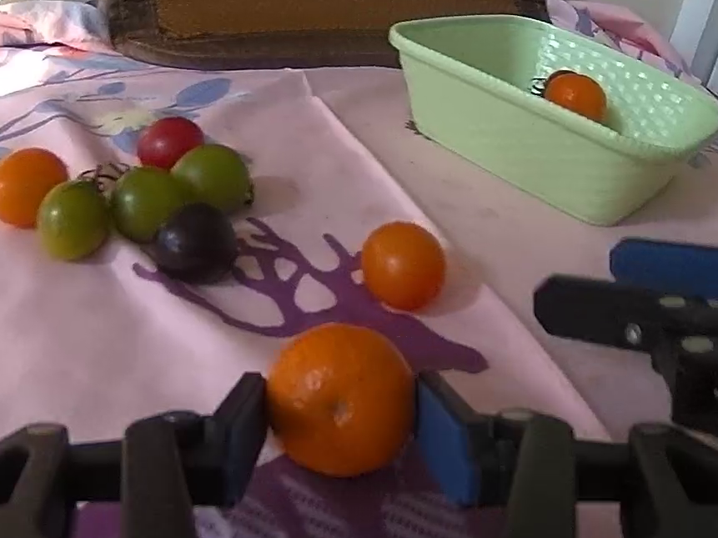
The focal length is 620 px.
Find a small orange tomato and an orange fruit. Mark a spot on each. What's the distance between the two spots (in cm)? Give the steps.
Small orange tomato: pixel (404, 266), depth ≈ 20.8 cm
Orange fruit: pixel (24, 187), depth ≈ 20.9 cm
Gap across the image ≈ 14.2 cm
Depth gap = 20.9 − 20.8 = 0.1 cm
Total distance = √(gap across the image² + depth gap²) = √(14.2² + 0.1²) = 14.2 cm
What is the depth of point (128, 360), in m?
0.18
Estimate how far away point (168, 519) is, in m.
0.07
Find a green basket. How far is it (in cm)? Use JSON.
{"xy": [509, 145], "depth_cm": 29.3}
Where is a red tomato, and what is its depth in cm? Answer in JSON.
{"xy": [170, 141], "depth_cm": 24.9}
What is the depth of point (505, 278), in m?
0.24
